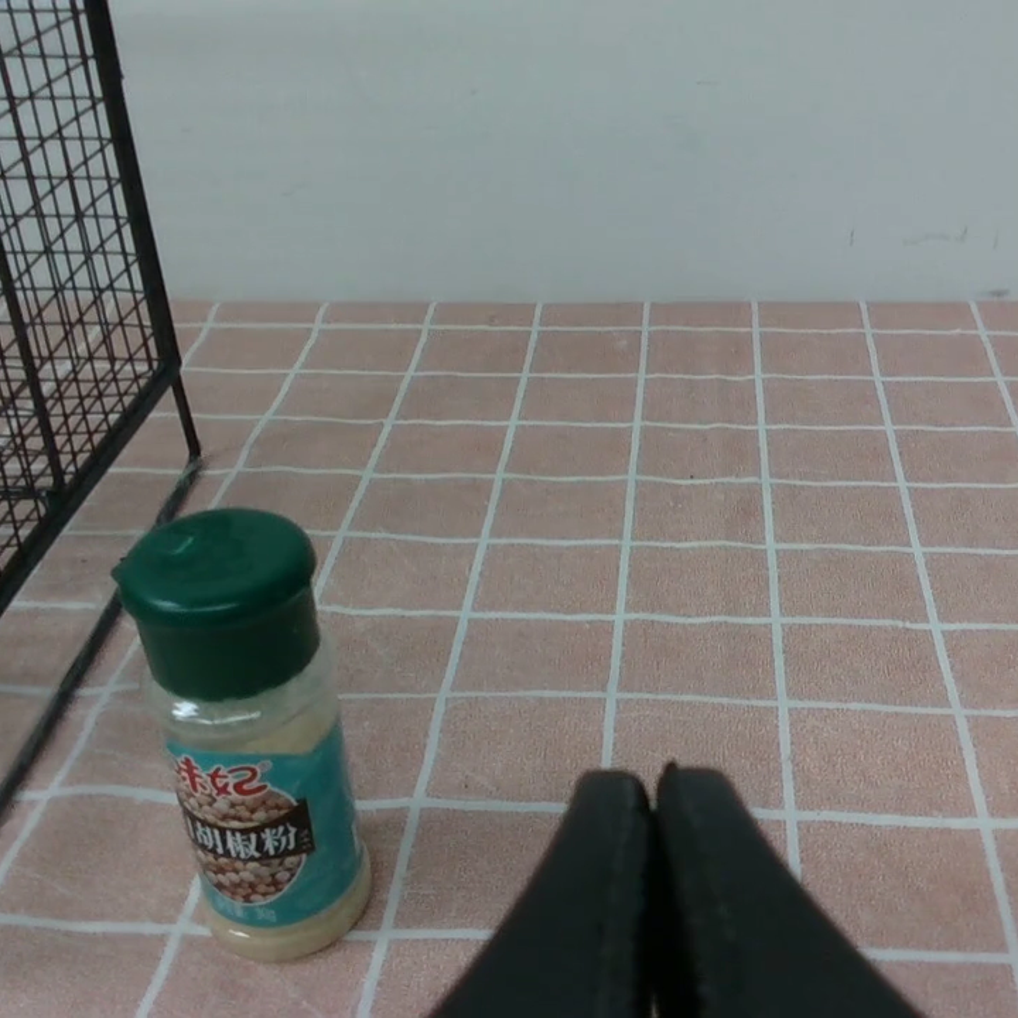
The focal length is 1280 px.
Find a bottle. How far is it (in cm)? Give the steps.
Position in the image: (217, 574)
Edges: (170, 756), (336, 711)
Span in the image = sqrt((336 - 170)^2 + (756 - 711)^2) = 172 px
Actual span ≈ 3.4 cm
Depth = focal length * actual span / span in the image = 1280 * 3.4 / 172 = 25.3 cm
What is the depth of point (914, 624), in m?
0.395
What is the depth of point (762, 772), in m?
0.344
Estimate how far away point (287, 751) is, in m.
0.265
